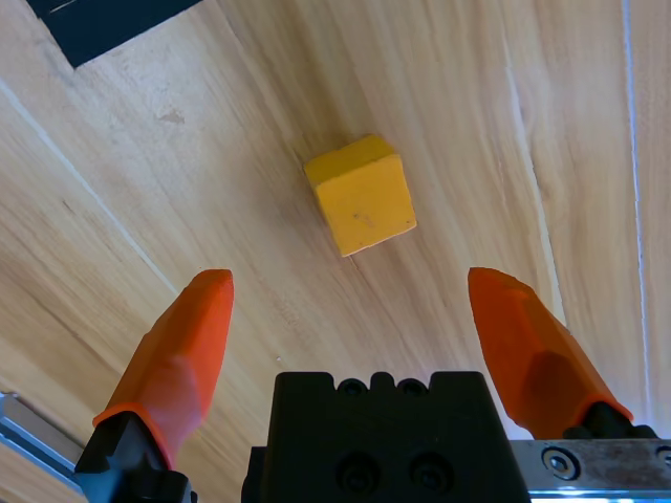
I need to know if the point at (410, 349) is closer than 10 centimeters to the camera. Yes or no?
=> No.
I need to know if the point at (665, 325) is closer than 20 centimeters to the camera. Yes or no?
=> No.
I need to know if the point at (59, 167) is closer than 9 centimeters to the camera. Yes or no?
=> No.
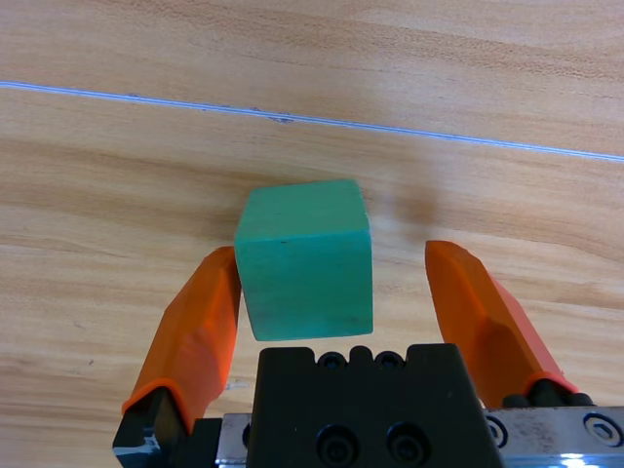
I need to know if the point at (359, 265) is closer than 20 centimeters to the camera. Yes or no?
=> Yes.
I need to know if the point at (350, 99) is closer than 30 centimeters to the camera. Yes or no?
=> Yes.
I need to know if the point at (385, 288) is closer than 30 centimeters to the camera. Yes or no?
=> Yes.
